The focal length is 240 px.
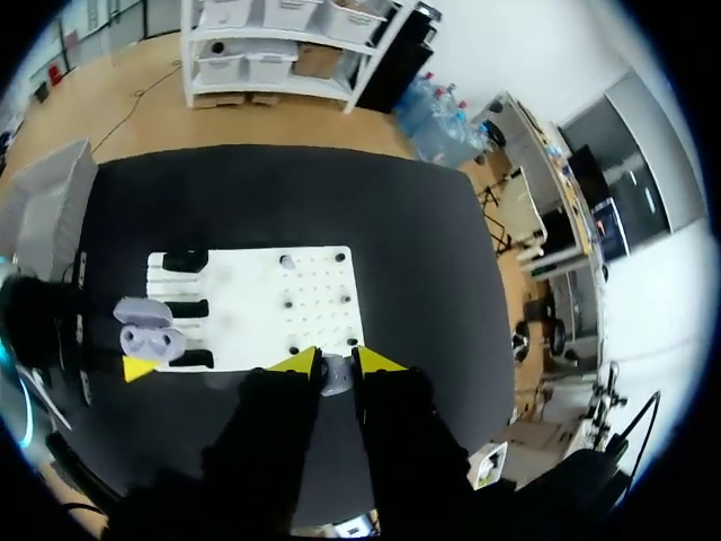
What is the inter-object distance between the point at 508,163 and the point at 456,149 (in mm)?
1533

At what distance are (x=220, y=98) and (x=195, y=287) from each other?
156.3 centimetres

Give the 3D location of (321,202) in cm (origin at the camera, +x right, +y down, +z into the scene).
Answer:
(-3.8, -9.5, 36.7)

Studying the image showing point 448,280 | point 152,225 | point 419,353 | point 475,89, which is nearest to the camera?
point 152,225

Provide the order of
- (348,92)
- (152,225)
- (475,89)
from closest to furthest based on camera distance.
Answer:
(152,225) → (348,92) → (475,89)

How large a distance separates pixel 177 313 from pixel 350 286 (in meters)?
0.24

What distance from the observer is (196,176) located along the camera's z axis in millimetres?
304

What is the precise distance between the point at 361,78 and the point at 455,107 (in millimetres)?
738

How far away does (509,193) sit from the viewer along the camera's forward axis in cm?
113.3

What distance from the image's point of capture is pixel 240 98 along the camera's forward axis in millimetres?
1183

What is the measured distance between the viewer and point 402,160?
18.23 inches

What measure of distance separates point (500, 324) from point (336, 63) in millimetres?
1709

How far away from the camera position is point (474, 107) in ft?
5.89

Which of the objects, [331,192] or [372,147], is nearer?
[331,192]

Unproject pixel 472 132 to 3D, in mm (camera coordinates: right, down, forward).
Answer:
(910, -937, 1348)

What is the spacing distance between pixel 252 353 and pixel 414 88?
76.30 inches

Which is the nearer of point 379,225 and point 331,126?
point 379,225

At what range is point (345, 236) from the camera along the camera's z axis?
0.37 metres

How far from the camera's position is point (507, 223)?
49.73 inches

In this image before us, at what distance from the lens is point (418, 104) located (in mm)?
1402

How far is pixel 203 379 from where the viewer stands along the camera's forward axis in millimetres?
239

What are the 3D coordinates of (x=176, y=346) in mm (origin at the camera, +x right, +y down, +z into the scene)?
(-116, 57, 125)

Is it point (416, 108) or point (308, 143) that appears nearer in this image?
point (308, 143)
